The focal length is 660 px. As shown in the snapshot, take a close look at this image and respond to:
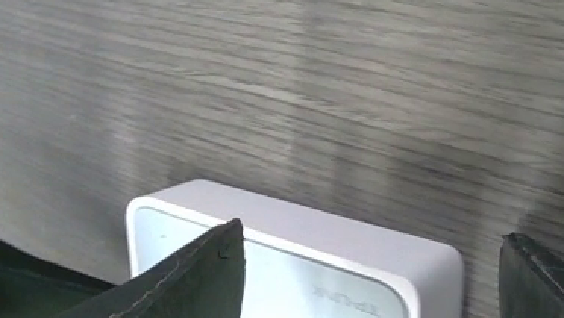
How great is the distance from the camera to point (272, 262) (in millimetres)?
169

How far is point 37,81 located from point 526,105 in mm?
197

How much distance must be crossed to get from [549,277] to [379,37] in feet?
0.255

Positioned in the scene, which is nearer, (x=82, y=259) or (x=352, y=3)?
(x=352, y=3)

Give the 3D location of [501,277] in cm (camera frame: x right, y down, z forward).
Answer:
(4.7, 2.6, 13.5)

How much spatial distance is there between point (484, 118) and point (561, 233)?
1.22 inches

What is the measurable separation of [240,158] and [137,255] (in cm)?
4.4

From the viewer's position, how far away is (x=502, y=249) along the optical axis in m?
0.135

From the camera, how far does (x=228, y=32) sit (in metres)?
0.193

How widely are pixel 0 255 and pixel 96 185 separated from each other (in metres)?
0.047

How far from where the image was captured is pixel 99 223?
26.3cm

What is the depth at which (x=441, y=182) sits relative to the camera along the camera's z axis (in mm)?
156

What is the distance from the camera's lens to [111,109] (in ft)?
0.788

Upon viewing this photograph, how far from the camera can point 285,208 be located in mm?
187

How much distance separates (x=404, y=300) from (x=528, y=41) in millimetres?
63

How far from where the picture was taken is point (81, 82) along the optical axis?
0.249 meters

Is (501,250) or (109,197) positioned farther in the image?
(109,197)

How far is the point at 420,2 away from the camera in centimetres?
14.9

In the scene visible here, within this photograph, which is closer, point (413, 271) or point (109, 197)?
point (413, 271)

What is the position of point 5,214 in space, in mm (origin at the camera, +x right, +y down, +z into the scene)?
(-122, 25, 313)

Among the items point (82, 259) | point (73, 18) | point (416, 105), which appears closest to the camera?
point (416, 105)

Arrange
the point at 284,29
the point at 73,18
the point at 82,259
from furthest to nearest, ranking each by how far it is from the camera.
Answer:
the point at 82,259 > the point at 73,18 > the point at 284,29

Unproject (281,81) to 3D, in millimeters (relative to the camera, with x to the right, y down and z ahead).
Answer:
(0, -22, 184)
